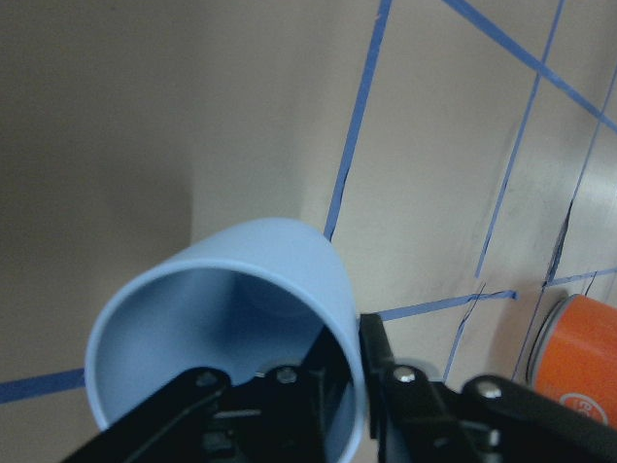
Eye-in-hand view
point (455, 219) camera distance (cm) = 40.5
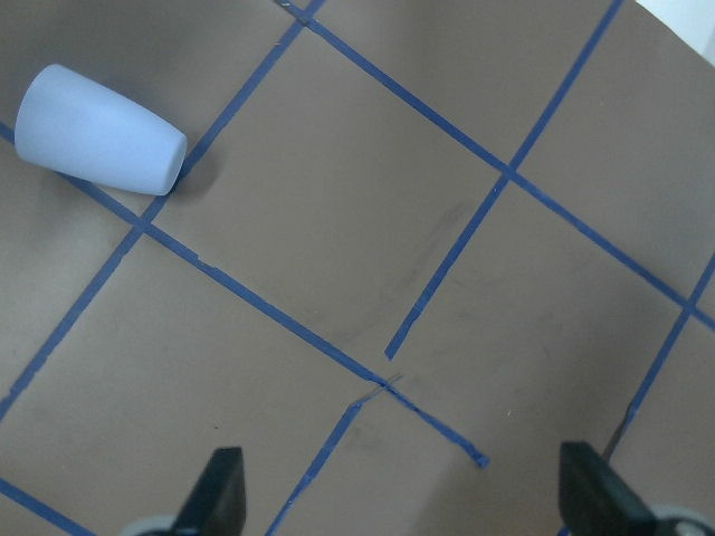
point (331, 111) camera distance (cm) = 47.9
